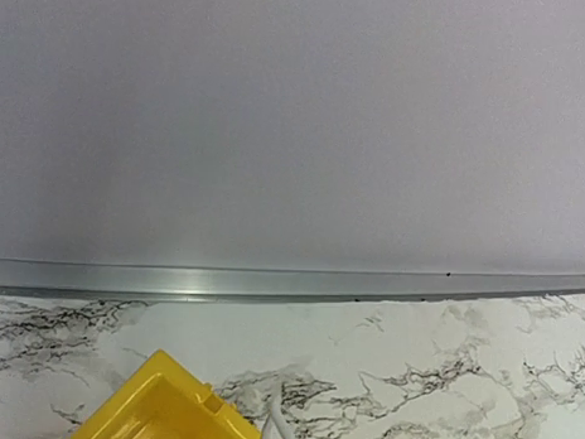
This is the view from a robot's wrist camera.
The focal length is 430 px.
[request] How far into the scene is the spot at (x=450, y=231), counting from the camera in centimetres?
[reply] 32.7
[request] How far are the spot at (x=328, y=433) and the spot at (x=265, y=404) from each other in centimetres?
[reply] 4.7
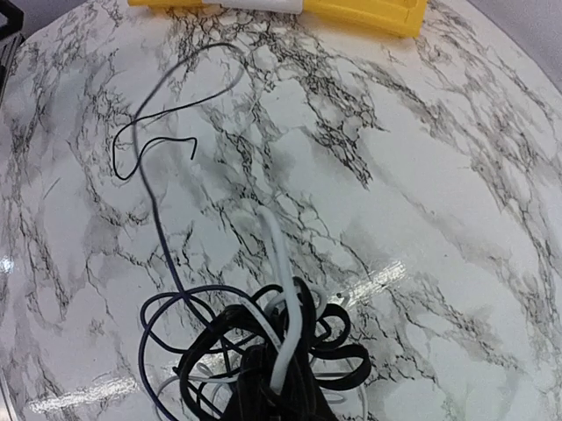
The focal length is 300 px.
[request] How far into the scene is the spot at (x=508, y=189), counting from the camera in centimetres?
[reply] 20.7
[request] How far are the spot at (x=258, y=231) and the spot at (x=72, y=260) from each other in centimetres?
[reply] 16.5
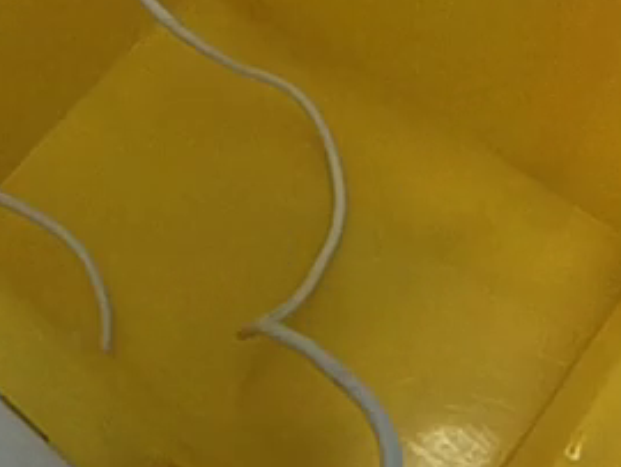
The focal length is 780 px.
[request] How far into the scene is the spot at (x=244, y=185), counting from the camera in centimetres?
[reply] 18.9
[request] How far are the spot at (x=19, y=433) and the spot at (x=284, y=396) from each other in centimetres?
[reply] 8.2
